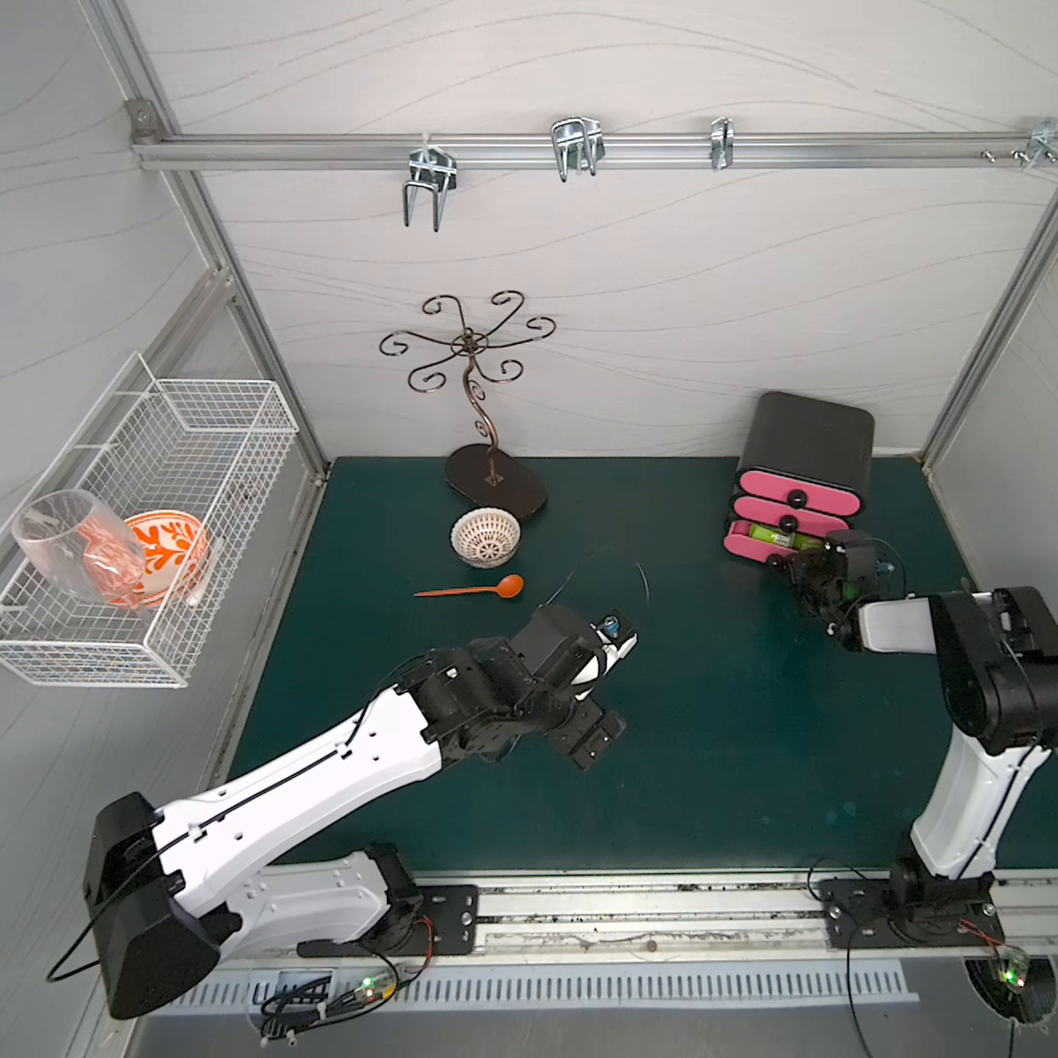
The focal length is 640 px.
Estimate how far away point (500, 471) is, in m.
1.193
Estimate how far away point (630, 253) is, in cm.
96.2
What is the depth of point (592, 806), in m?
0.838
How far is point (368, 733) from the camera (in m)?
0.477
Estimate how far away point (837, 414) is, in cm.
108.7
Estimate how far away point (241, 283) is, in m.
0.967
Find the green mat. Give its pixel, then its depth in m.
(741, 753), 0.892 m
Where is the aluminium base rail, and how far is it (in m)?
(658, 916), 0.768 m
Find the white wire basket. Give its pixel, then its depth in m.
(115, 566), 0.561 m
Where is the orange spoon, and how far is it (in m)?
(511, 586), 1.045 m
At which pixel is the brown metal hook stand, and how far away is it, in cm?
(480, 476), 119.4 cm
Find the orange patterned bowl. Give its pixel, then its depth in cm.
(176, 547), 68.6 cm
